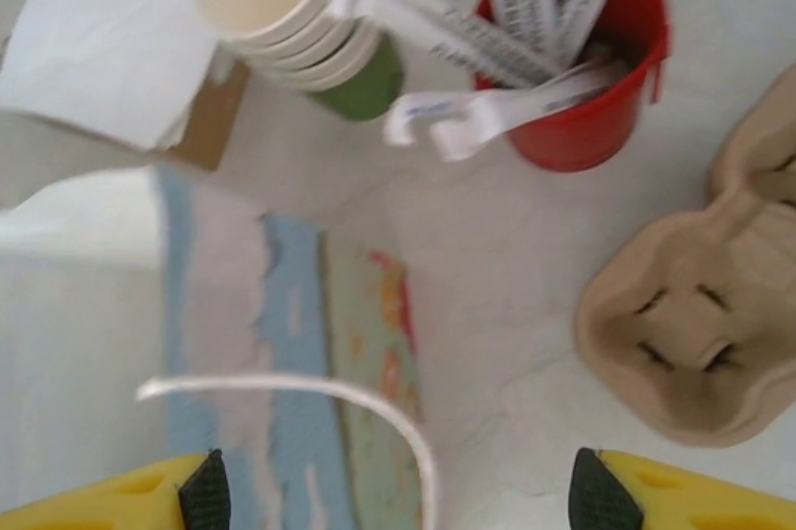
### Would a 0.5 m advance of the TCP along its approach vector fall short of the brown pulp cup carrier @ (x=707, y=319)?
No

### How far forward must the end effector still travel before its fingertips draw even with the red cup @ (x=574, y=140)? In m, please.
Roughly 0.274 m

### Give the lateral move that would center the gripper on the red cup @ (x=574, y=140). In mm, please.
Right by 106 mm

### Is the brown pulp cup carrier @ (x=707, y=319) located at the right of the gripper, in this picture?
Yes

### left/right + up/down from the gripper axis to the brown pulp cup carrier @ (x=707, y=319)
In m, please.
Right by 0.173 m, down by 0.103 m

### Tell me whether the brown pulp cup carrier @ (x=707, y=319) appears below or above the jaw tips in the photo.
Above

